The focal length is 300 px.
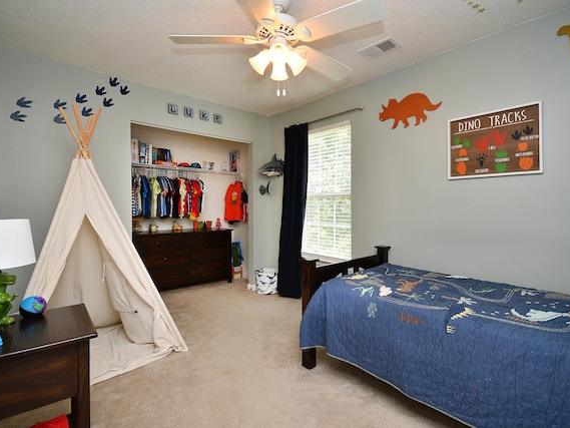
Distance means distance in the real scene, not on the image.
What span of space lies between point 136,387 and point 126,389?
6 cm

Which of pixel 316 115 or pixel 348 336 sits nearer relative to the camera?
pixel 348 336

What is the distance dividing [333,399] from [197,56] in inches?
117

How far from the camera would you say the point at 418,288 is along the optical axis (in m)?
2.13

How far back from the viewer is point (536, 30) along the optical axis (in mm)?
2178

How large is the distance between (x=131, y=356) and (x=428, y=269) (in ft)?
8.80

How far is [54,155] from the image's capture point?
2932 millimetres

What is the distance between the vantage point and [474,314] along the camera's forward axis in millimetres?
1636

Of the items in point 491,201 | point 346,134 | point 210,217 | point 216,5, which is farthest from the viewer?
point 210,217

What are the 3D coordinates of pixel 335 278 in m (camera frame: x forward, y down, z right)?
(2.44, 0.52, 0.41)

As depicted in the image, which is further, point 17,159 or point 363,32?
point 17,159

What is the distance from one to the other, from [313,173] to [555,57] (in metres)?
2.51

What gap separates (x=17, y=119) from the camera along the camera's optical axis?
2763 millimetres

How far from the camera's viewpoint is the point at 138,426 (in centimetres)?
170

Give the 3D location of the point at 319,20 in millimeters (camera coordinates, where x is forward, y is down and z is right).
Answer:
(1647, -1064, 189)

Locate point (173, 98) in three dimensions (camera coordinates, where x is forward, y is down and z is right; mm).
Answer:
(3654, -1393, -1342)

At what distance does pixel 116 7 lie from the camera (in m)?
2.09

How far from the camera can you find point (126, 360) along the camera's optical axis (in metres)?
2.39

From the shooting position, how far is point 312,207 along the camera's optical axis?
13.3 feet

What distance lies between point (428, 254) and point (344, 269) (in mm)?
814

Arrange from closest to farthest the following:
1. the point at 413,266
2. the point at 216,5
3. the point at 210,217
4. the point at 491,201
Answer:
the point at 216,5 → the point at 491,201 → the point at 413,266 → the point at 210,217

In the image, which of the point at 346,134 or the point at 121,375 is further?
the point at 346,134

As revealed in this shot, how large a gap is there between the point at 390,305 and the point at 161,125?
10.4ft
